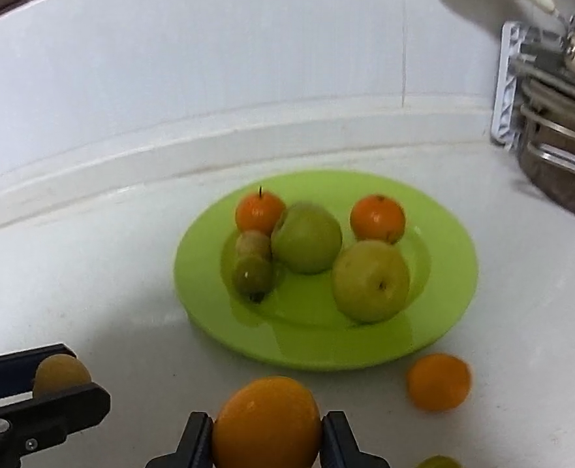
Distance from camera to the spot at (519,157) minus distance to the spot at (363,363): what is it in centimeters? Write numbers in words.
twenty-three centimetres
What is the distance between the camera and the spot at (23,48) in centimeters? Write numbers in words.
thirty-three centimetres
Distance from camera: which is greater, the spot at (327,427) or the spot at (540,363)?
the spot at (540,363)
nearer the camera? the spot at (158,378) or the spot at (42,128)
the spot at (158,378)
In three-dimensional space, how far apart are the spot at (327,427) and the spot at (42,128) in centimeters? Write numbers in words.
forty-five centimetres
